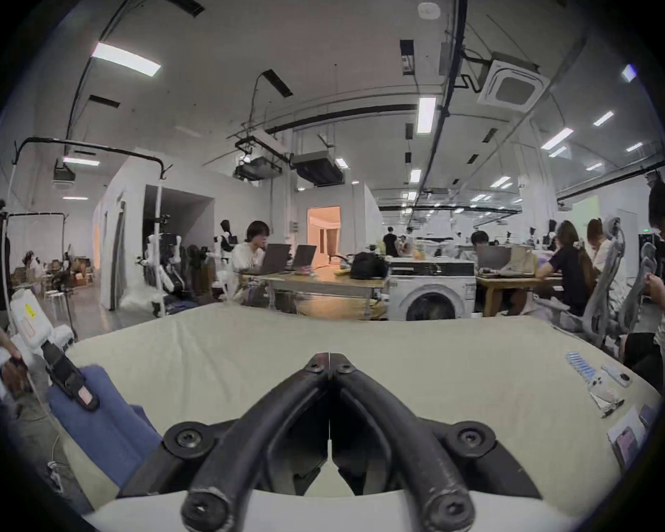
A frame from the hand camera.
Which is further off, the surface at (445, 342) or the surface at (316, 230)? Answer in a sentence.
As for the surface at (445, 342) and the surface at (316, 230), the farther away is the surface at (316, 230).
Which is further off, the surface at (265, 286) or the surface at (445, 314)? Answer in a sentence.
As for the surface at (265, 286) and the surface at (445, 314), the farther away is the surface at (265, 286).
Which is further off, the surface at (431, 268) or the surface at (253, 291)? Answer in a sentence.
As for the surface at (431, 268) and the surface at (253, 291), the farther away is the surface at (253, 291).
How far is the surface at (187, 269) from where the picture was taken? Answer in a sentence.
The depth at the surface at (187, 269) is 13.2 ft.
